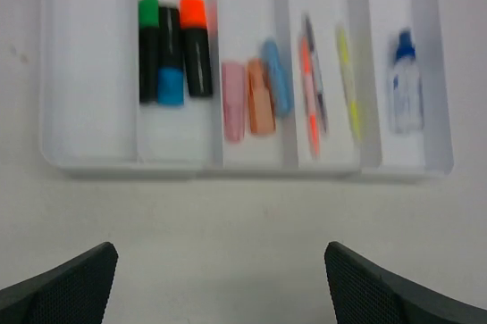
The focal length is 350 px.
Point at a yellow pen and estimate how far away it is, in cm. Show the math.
Position in the image: (341, 36)
Opposite edges: (339, 24), (357, 140)
Span in pixels = sqrt((357 - 339)^2 + (140 - 24)^2) = 117 px
Actual span: about 14.5 cm
Distance from the camera = focal length * actual span / span in pixels = 350 * 14.5 / 117 = 43.4 cm
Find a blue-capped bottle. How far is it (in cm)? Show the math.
Position in the image: (405, 94)
Opposite edges: (406, 29), (406, 133)
Span in pixels = 133 - 29 = 104 px
Actual span: about 13.0 cm
Distance from the camera = focal length * actual span / span in pixels = 350 * 13.0 / 104 = 43.8 cm
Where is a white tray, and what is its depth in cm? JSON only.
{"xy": [97, 131], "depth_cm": 32.8}
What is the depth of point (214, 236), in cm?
35.6
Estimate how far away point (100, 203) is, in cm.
32.6
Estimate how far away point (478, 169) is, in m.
0.474
